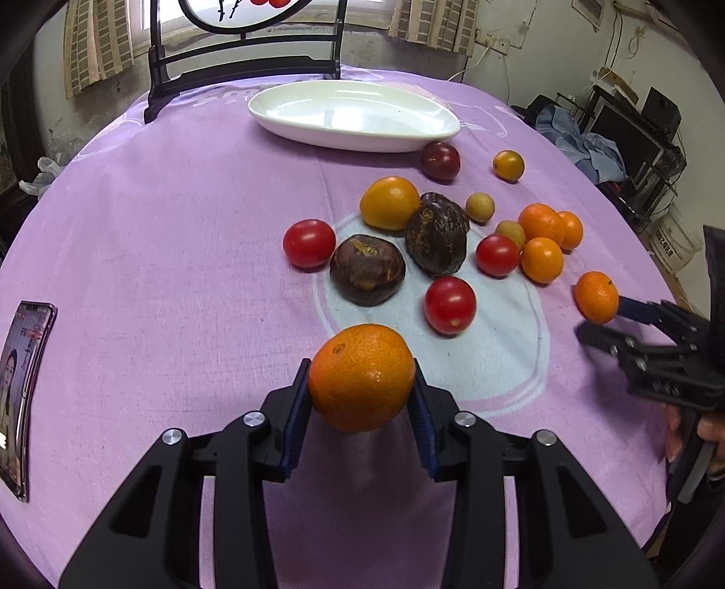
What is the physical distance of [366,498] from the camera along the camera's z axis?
9.8 cm

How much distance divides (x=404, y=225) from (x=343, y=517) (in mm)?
169

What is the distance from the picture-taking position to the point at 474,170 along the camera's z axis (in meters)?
0.273

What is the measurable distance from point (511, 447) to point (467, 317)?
0.256 feet

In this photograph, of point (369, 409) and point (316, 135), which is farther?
point (316, 135)

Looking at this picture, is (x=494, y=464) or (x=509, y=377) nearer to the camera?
(x=494, y=464)

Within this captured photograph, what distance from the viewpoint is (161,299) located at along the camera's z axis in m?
0.137

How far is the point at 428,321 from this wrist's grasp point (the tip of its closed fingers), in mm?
50

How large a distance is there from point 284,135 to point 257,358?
0.678ft

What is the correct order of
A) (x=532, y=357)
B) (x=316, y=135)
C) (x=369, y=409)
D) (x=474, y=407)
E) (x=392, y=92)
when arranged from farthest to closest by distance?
1. (x=392, y=92)
2. (x=316, y=135)
3. (x=532, y=357)
4. (x=474, y=407)
5. (x=369, y=409)

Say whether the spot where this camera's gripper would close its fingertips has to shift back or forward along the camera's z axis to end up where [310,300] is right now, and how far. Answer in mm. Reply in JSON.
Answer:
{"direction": "forward", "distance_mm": 21}

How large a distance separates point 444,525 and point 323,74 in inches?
26.07

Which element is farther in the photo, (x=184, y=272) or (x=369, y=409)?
(x=184, y=272)

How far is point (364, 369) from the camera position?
9.2 cm

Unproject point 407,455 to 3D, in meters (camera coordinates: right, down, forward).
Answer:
(0.022, 0.071, 0.111)

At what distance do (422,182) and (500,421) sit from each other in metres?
0.205

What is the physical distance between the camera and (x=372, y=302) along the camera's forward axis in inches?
5.91

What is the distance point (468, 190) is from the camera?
0.244 meters

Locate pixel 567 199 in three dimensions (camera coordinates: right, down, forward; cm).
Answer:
(27.9, -13.2, 27.8)

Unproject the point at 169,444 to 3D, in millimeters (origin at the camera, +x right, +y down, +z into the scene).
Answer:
(-55, 43, 59)

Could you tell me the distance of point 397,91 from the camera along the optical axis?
341mm

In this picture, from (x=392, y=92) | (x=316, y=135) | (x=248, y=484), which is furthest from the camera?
(x=392, y=92)

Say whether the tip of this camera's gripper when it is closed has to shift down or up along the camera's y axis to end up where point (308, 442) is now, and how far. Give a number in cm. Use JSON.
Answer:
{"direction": "down", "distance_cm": 2.9}

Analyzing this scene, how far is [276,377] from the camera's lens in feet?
0.410

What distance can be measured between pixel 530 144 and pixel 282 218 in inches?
17.94

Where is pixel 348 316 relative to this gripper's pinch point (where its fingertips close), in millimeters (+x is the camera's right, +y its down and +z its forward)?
(-5, -25, 18)

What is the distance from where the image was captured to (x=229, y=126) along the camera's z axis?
10.48 inches
